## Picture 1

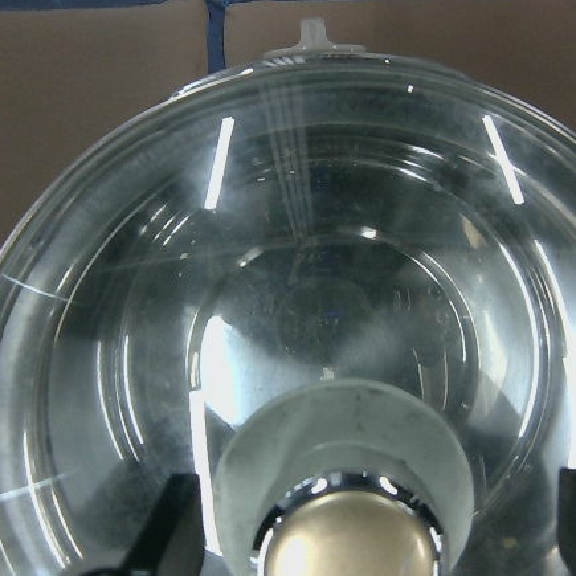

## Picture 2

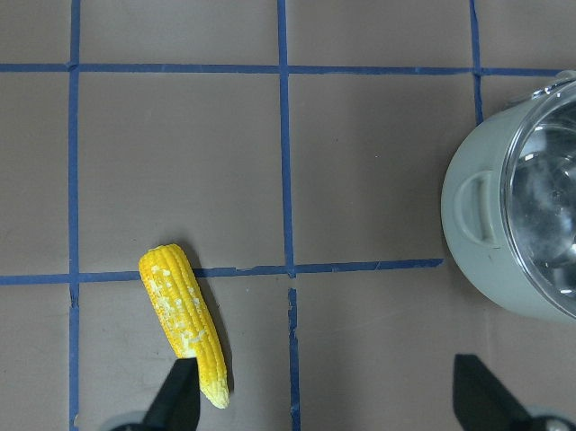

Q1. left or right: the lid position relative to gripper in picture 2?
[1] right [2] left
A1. 1

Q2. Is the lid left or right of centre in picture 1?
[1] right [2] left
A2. 1

